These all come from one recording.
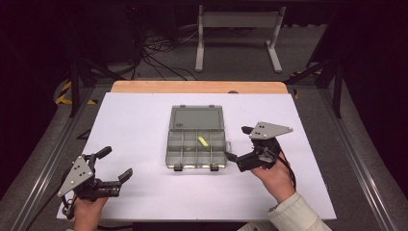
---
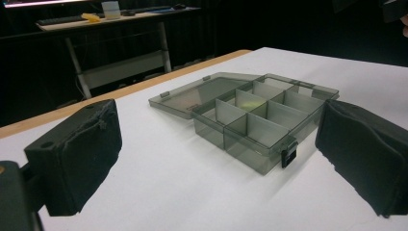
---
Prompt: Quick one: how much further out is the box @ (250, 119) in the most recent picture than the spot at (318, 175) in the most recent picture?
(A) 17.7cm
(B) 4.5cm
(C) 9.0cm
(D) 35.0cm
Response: (B)

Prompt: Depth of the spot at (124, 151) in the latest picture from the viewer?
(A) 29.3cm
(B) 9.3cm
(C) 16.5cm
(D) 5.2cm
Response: (A)

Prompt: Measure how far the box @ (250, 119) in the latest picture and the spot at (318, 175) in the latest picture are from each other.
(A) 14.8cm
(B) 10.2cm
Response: (B)

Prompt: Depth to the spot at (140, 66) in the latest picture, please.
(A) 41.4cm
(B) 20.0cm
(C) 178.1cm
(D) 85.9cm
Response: (C)

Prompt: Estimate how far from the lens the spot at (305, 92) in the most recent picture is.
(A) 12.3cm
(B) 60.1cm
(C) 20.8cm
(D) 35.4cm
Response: (D)

